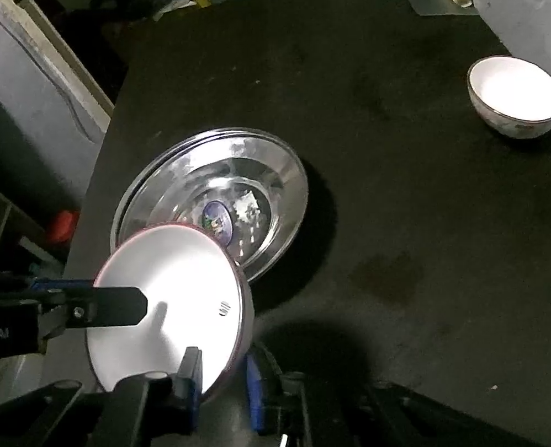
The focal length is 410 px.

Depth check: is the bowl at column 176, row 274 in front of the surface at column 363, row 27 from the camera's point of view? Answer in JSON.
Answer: {"value": true}
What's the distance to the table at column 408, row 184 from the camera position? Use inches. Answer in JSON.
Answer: {"value_in": 12.3}
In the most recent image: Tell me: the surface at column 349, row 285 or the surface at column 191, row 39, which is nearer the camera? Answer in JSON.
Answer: {"value": "surface at column 349, row 285"}
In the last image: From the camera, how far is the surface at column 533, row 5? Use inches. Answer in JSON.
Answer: {"value_in": 11.3}
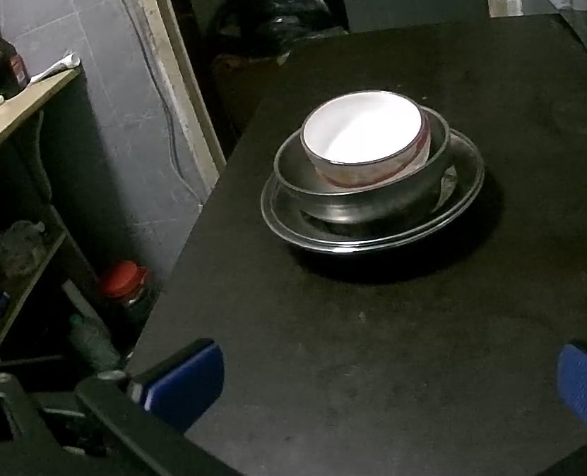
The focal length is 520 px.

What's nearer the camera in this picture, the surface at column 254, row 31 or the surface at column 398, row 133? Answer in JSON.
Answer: {"value": "surface at column 398, row 133"}
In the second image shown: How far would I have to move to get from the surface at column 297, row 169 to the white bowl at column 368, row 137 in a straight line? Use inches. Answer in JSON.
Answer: {"value_in": 2.6}
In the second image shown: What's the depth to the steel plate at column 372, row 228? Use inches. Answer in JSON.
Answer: {"value_in": 14.1}
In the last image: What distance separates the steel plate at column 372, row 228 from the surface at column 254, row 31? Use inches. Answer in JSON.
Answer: {"value_in": 68.0}
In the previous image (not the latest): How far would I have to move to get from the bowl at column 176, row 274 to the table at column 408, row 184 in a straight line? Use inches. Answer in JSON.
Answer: {"value_in": 8.1}
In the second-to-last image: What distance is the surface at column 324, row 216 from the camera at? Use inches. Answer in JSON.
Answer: {"value_in": 12.5}
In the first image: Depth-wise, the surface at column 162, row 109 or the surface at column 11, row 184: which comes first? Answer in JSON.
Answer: {"value": "surface at column 162, row 109"}
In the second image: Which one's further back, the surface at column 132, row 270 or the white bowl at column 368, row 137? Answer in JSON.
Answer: {"value": "surface at column 132, row 270"}
